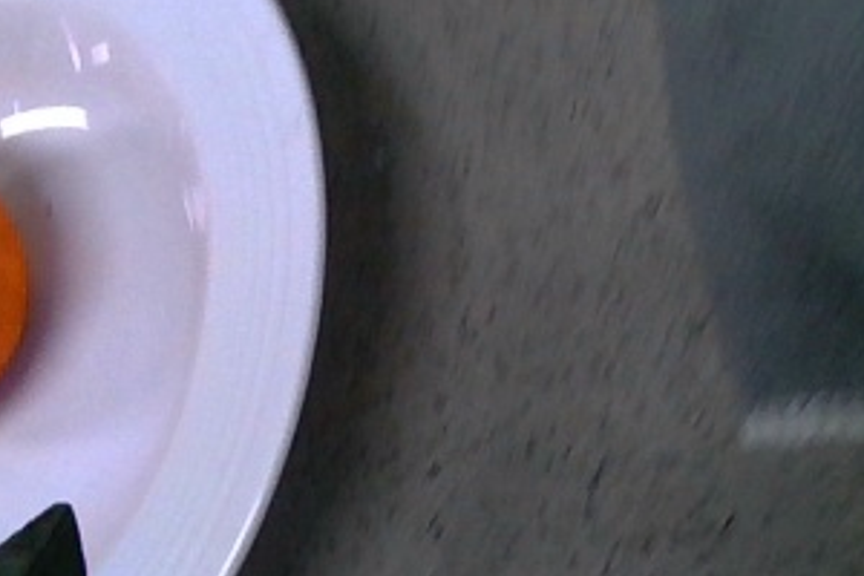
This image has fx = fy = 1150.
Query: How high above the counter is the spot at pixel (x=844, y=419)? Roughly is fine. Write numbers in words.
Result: zero inches
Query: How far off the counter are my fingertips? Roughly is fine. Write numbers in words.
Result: four inches
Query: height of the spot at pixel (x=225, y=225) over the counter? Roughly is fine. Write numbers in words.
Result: one inch
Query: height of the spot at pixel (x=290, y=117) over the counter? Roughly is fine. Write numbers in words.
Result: one inch
